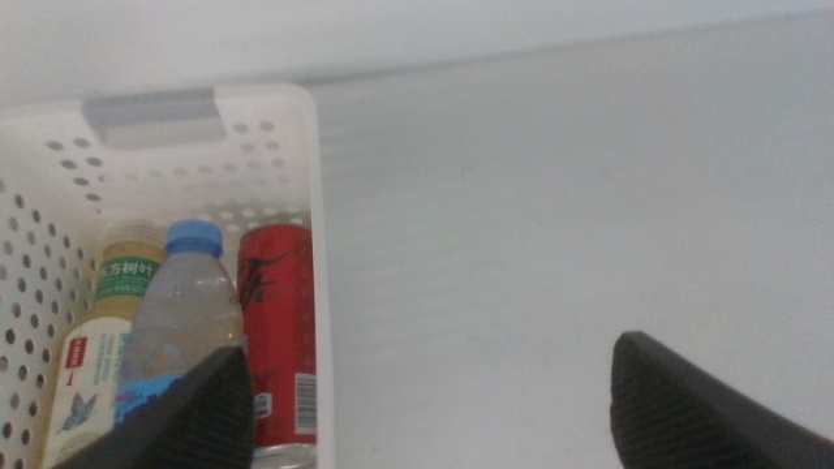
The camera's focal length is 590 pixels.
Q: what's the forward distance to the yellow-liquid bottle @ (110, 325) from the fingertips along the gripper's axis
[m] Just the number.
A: 0.209
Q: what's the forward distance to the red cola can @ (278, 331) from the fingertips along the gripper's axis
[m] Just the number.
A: 0.194
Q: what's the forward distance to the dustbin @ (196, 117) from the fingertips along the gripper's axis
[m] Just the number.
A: 0.240
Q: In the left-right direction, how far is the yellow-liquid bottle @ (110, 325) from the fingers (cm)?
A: left by 18.5
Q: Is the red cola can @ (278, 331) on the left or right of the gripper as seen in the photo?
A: left
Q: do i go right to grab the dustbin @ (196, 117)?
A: No.
